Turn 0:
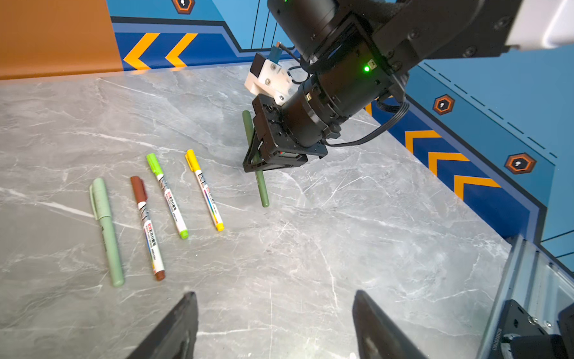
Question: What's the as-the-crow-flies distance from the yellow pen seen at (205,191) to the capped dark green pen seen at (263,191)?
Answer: I'd say 8.6 centimetres.

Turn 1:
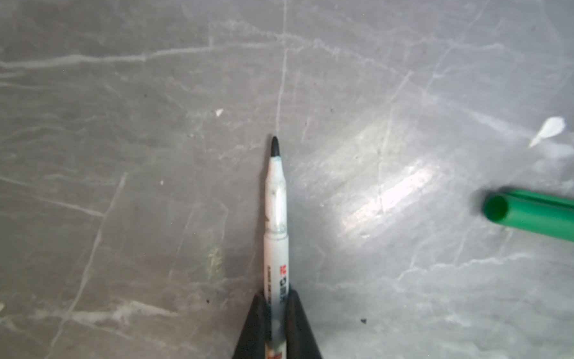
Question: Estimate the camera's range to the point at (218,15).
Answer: Its depth is about 7.7 centimetres.

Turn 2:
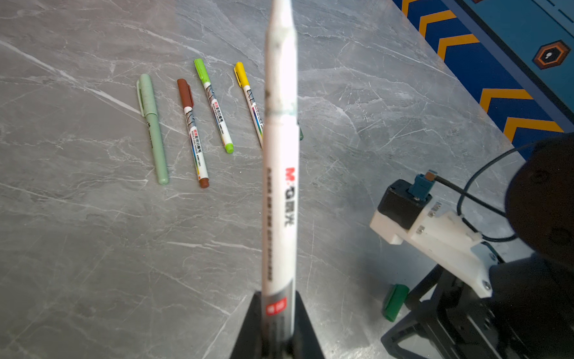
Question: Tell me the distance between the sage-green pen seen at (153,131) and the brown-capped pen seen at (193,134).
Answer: Approximately 4.2 centimetres.

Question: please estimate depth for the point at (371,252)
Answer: About 26.7 centimetres from the camera.

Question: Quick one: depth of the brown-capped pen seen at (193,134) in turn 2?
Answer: Somewhere near 24.4 centimetres.

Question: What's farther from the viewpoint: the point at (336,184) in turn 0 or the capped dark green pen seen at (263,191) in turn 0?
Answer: The point at (336,184) in turn 0 is further.

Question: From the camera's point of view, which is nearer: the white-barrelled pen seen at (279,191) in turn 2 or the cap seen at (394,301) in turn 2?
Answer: That would be the white-barrelled pen.

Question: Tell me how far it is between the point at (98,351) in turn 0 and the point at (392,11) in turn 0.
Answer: Estimated: 36.9 centimetres.

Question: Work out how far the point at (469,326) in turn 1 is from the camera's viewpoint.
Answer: I'd say 9.9 centimetres.

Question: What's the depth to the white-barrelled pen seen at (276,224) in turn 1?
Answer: It's roughly 8.5 centimetres from the lens.

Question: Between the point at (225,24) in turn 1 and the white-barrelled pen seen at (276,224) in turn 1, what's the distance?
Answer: Best guess: 7.2 centimetres.

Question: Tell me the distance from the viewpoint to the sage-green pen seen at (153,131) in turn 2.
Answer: It's roughly 23.3 centimetres from the lens.

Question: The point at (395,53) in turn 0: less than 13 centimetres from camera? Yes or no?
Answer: no

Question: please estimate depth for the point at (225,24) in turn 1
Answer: 7.8 centimetres from the camera.

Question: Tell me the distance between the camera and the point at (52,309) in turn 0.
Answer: Maybe 19.9 centimetres.

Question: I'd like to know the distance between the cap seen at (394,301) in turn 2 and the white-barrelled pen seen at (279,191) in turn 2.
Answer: I get 24.9 centimetres.

